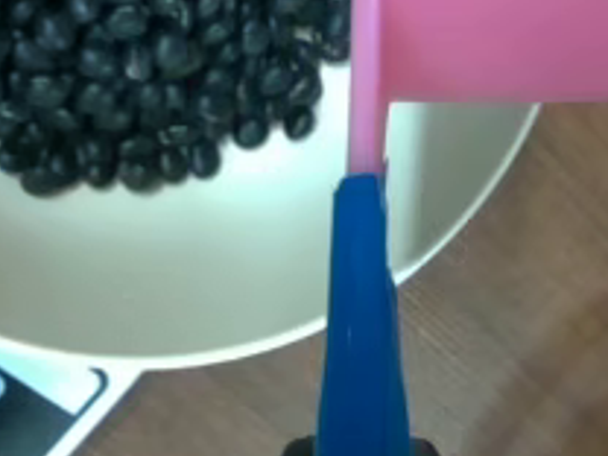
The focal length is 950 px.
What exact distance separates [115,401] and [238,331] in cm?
11.5

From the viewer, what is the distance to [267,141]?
249mm

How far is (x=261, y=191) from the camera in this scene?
0.244 m

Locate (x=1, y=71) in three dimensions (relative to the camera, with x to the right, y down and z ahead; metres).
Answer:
(-0.068, -0.035, 0.215)

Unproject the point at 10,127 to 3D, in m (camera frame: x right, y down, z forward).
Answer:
(-0.068, -0.024, 0.224)

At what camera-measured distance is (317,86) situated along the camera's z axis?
0.810ft

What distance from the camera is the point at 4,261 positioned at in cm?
20.5

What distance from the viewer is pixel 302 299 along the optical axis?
0.676 ft

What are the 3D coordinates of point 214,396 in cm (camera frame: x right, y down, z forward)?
(-2.8, 5.3, 31.0)

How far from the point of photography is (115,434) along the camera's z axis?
30.4cm

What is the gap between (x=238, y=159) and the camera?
9.77 inches

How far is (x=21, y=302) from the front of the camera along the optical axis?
194 mm

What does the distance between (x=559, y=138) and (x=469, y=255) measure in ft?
0.169

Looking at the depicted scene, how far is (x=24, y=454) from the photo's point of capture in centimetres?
27.7
